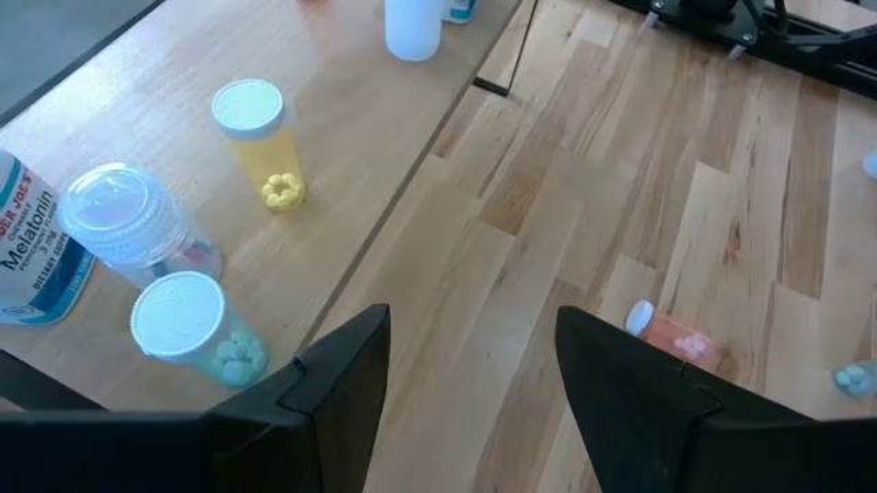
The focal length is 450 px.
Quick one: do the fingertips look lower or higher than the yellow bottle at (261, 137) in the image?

Lower.

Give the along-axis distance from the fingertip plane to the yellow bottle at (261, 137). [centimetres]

Roughly 7.7 cm.

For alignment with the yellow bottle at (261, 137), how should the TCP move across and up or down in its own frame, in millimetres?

Left: 79 mm, up: 38 mm.

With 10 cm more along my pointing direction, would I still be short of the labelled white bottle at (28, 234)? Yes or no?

No.

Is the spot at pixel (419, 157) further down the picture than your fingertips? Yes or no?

No.

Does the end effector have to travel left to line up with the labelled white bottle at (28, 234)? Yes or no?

Yes.

